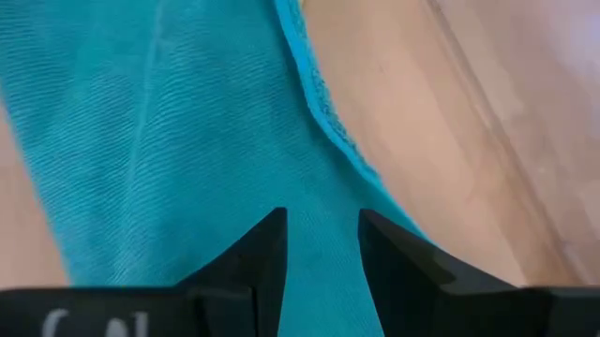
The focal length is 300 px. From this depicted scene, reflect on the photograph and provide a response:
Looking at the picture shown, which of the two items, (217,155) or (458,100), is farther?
(458,100)

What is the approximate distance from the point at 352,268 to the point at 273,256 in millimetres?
82

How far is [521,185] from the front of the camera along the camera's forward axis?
0.530 feet

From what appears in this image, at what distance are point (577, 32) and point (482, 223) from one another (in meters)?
0.131

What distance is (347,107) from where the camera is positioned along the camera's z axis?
161 mm

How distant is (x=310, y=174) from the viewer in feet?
0.483

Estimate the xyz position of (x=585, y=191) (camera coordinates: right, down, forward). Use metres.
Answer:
(0.155, 0.013, 0.164)

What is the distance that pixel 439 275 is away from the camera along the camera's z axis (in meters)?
0.060

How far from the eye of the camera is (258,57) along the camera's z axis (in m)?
0.150

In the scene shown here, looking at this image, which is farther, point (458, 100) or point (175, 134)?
point (458, 100)

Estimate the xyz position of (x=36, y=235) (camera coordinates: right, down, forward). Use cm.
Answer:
(-12.2, 3.2, 13.9)

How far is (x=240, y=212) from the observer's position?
0.142 m

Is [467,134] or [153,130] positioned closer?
[153,130]

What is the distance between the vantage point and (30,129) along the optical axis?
0.444ft

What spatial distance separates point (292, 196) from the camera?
14.5 centimetres

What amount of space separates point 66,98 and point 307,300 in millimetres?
145

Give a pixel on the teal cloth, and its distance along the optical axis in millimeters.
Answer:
(169, 140), 139 millimeters

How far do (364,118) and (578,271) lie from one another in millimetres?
137
